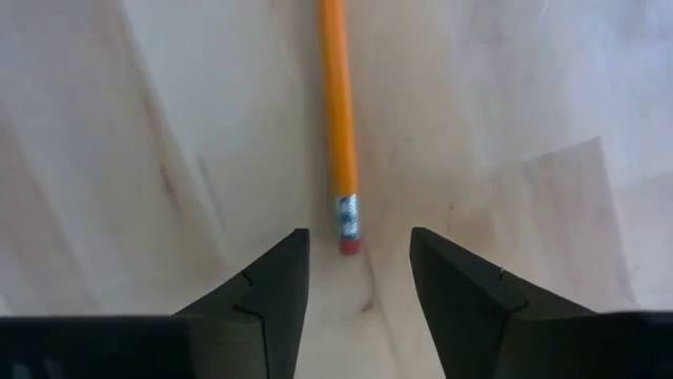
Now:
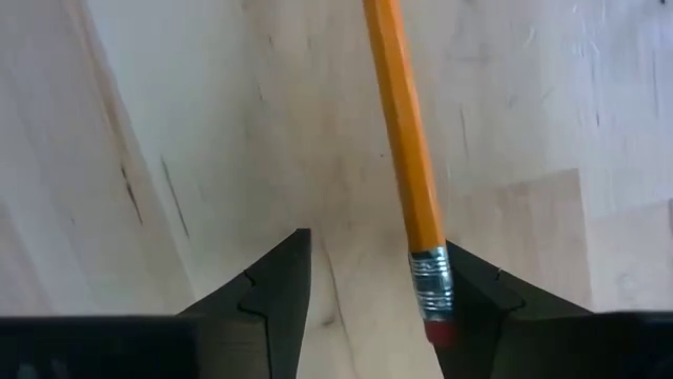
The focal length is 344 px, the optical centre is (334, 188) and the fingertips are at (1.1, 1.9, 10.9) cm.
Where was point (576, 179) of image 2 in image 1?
[598, 150]
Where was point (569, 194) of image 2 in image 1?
[593, 165]
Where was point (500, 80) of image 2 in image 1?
[515, 57]
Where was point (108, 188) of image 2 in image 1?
[149, 188]
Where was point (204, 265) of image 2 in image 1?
[242, 261]
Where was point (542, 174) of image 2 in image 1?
[563, 147]
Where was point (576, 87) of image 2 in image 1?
[590, 60]
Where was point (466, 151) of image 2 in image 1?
[487, 129]
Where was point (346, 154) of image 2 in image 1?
[374, 140]
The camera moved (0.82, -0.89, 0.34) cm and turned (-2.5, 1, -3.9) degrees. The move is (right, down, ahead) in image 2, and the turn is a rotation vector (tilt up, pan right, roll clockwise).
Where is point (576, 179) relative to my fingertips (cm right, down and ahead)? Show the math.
Match in image 1: (598, 150)
Lens distortion: small
Without the rotation = (598, 150) rotated by (2.5, -1, 3.9) degrees = (592, 153)
Disparity in y = 153 - 179 = -26 px
Pixels from centre = 153 - 188 = -35 px
Depth = (focal length · move down - pixels from centre · move ahead) / disparity = (344 · (-0.89) - (-35) · 0.34) / (-26) = (-306.16 - (-11.9)) / (-26) = -294.26 / (-26) = 11.3 cm
Right of the camera ≈ 8.1 cm
Down from the camera ≈ -0.3 cm
From the fingertips = (right, down, depth) - fingertips = (8.1, -0.3, 11.3) - (1.1, 1.9, 10.9) = (7.0, -2.2, 0.4) cm
If I closed now, would that point be between the fingertips? no
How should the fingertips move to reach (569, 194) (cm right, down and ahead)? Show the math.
Match in image 1: (593, 165)
Lens distortion: small
Without the rotation = (593, 165) rotated by (2.5, -1, 3.9) degrees = (586, 168)
Disparity in y = 168 - 194 = -26 px
Pixels from centre = 168 - 188 = -20 px
Depth = (focal length · move down - pixels from centre · move ahead) / disparity = (344 · (-0.89) - (-20) · 0.34) / (-26) = (-306.16 - (-6.8)) / (-26) = -299.36 / (-26) = 11.5 cm
Right of the camera = (x - centre x) · depth / focal length = (569 - 334) · 11.5 / 344 = 7.9 cm
Down from the camera = (y - centre y) · depth / focal length = (194 - 188) · 11.5 / 344 = 0.2 cm
From the fingertips = (right, down, depth) - fingertips = (7.9, 0.2, 11.5) - (1.1, 1.9, 10.9) = (6.8, -1.7, 0.6) cm
If I closed now, would that point be between the fingertips? no
